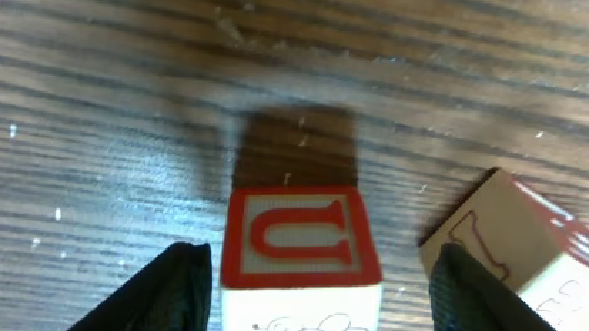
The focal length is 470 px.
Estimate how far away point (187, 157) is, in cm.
10.3
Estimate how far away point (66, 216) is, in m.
0.108
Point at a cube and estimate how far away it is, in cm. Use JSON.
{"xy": [301, 280], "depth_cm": 8.5}
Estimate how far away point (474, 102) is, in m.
0.103
